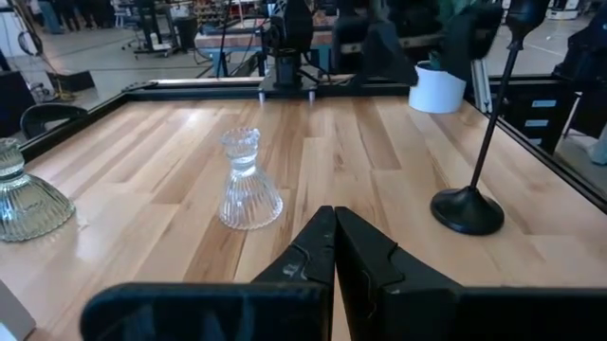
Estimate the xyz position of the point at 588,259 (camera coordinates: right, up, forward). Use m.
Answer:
(0.248, -0.075, 0.266)

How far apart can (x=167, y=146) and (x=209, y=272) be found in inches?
11.63

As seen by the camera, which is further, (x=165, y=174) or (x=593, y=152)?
(x=593, y=152)

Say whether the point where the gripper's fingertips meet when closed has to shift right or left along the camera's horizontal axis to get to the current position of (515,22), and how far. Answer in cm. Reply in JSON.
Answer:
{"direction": "right", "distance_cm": 14.3}

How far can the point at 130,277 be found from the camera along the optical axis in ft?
0.883

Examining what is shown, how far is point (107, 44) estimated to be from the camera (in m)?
5.059

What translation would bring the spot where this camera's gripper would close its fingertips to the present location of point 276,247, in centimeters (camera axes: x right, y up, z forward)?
(-3.8, -5.2, 18.4)

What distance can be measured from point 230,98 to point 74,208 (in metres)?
0.414

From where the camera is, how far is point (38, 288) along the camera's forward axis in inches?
10.30

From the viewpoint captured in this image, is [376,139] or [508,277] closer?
[508,277]

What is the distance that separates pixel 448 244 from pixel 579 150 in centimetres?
255.4

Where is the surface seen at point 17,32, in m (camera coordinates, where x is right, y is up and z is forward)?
(-3.691, 1.810, 3.910)

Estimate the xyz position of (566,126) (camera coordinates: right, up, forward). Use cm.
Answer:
(57.3, 10.3, 66.6)

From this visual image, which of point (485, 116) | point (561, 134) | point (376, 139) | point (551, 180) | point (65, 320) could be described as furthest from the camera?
point (561, 134)

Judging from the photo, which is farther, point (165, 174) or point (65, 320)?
point (165, 174)

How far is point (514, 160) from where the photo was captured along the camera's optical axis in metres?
0.415

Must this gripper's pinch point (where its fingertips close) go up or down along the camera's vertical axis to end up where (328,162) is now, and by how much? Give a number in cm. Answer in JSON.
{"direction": "up", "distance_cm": 3.5}

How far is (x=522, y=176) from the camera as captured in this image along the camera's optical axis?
38.2 cm

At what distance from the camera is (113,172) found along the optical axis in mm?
430

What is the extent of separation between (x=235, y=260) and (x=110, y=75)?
5.190m

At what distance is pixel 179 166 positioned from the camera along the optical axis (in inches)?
17.26

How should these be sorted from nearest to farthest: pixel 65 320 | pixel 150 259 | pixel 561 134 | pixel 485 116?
pixel 65 320
pixel 150 259
pixel 485 116
pixel 561 134

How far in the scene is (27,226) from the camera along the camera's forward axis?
1.035ft

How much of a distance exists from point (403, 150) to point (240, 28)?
168.1 cm

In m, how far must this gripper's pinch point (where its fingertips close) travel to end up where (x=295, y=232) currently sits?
0.206

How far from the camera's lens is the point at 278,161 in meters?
0.438

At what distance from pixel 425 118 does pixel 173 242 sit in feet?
1.503
